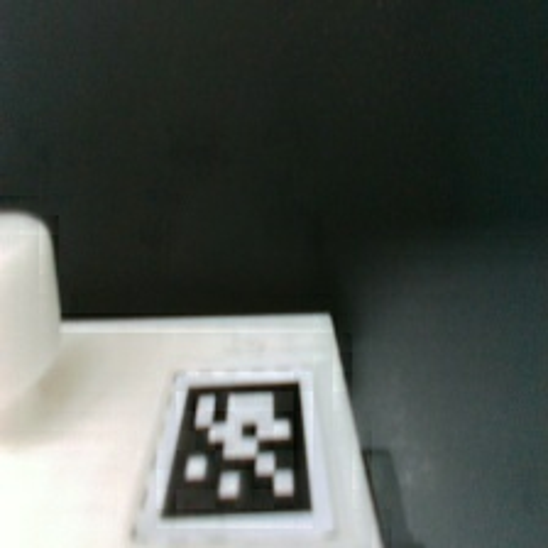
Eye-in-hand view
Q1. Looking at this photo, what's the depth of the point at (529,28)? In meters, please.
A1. 0.085 meters

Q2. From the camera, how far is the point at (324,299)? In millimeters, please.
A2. 93 millimeters

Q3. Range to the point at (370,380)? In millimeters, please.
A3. 97 millimeters

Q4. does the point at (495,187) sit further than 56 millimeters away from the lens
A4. yes

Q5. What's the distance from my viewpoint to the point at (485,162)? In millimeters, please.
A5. 89 millimeters

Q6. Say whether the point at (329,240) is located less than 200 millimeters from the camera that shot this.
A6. yes

